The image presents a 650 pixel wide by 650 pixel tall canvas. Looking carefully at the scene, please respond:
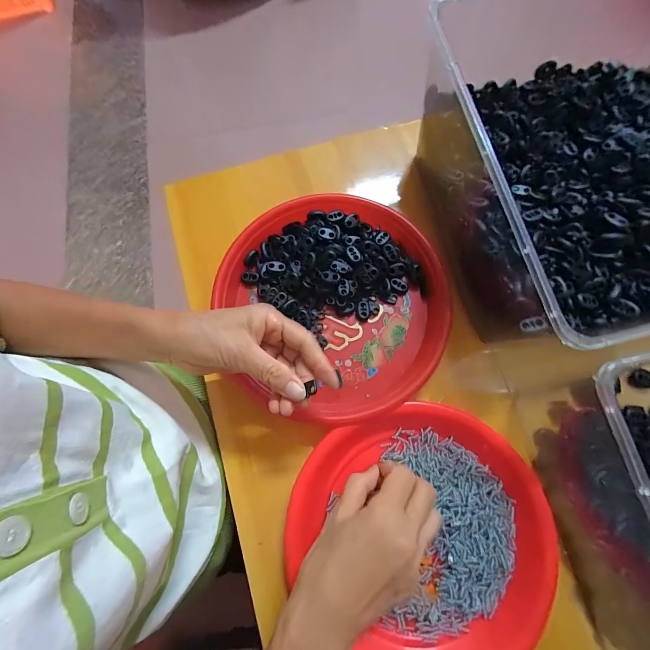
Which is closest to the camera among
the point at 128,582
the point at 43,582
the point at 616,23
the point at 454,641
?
the point at 43,582

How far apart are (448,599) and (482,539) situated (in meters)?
0.060

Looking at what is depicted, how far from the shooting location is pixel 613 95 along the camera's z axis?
345 millimetres

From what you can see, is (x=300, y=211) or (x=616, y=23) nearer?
(x=300, y=211)

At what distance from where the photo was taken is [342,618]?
0.208 metres

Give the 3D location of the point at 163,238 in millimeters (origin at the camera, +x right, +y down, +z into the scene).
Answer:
(-510, -273, 1019)

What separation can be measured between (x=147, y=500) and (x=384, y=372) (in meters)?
0.234

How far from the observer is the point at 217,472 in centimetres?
32.3

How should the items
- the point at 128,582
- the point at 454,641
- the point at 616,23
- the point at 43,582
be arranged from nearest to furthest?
1. the point at 43,582
2. the point at 128,582
3. the point at 454,641
4. the point at 616,23

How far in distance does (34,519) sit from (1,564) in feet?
0.071

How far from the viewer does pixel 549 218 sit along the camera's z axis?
316 mm

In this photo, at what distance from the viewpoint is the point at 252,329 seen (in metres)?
0.259

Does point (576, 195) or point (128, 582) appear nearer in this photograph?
point (128, 582)

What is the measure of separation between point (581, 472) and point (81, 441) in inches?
16.36

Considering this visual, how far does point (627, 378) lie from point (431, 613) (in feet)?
0.984

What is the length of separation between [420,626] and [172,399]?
31.5 centimetres

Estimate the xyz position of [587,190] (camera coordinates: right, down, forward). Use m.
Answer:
(0.264, -0.135, 0.325)

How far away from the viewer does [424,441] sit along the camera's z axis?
0.317 metres

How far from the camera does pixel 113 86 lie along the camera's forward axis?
1135 millimetres

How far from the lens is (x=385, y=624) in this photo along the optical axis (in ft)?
0.950

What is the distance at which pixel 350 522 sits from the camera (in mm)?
240

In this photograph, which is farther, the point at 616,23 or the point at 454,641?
the point at 616,23

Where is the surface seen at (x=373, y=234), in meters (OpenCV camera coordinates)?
(0.054, -0.102, 0.363)
